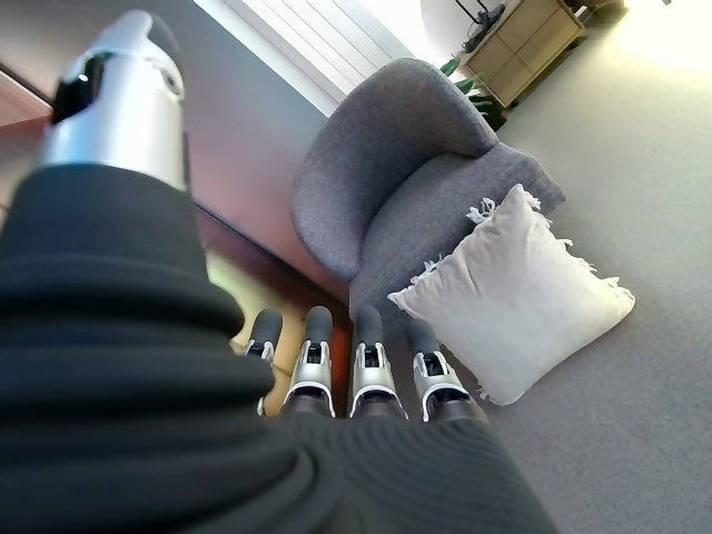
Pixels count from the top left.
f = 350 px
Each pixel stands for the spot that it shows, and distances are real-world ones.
Point (640,19) and point (686,389) sit about 1.64m from each other.
Point (495,61) and point (504,36) sit about 0.12m from each other.
Point (320,162) and point (366,230) sit about 0.35m from each other.
